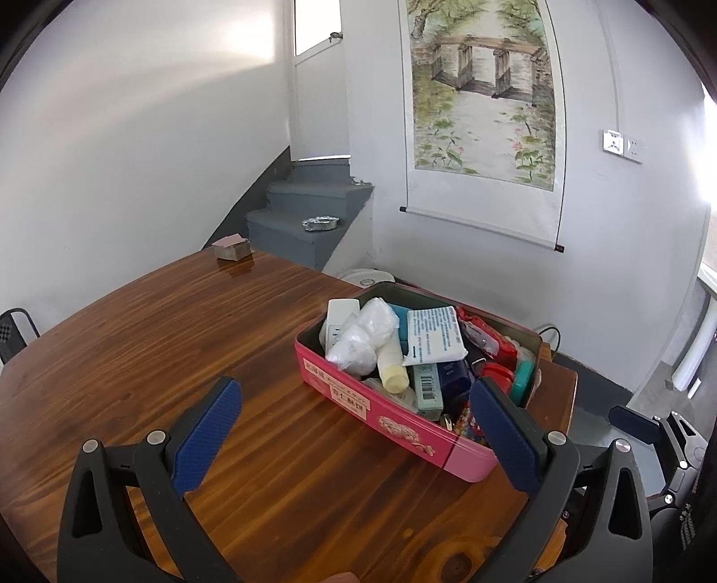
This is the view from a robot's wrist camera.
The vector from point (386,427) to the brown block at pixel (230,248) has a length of 60.3 centimetres.
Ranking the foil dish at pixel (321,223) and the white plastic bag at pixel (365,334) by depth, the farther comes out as the foil dish.
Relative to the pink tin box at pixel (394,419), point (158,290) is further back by 34.0 centimetres.
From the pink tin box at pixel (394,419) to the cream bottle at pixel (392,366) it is 4.9 centimetres.
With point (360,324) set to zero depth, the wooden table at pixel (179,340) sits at 12.9 centimetres.
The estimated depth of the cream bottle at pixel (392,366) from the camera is 23.8 centimetres.
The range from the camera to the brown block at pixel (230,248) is 65.7 centimetres.
